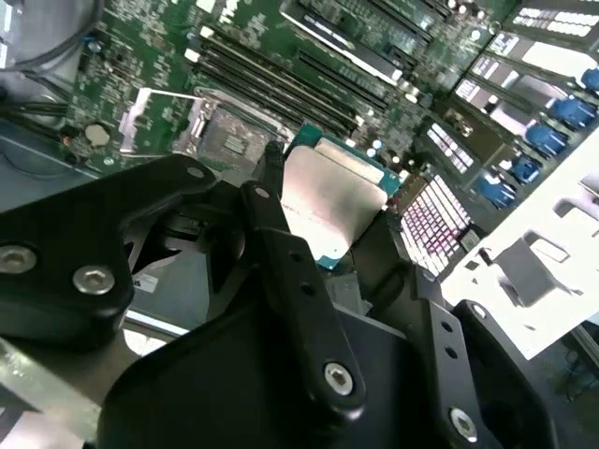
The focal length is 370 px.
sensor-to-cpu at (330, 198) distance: 15cm
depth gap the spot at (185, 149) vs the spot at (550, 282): 5cm
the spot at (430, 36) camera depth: 30cm
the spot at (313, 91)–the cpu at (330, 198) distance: 20cm
